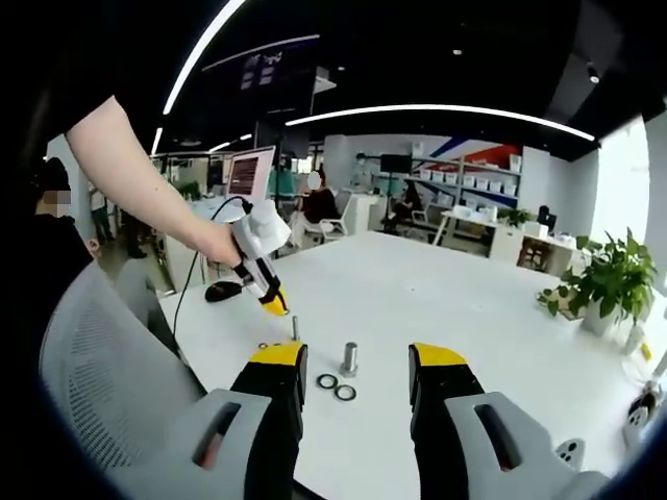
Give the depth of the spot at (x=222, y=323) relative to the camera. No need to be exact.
415 millimeters
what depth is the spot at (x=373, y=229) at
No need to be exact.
4201 millimeters
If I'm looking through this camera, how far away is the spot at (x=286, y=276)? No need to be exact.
674 millimeters
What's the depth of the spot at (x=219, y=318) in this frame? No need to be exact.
431 millimeters
